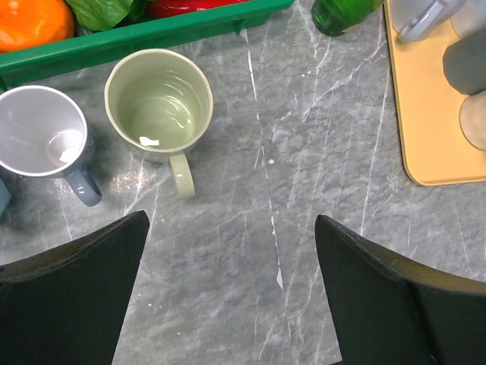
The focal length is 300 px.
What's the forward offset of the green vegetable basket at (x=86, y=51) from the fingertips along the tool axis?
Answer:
roughly 174 millimetres
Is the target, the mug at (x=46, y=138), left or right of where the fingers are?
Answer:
left
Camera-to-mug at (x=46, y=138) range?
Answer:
roughly 295 millimetres
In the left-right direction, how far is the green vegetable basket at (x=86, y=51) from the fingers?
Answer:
134 millimetres left
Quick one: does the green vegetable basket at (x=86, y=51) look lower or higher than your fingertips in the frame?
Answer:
higher
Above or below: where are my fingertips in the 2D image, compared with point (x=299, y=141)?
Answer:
below
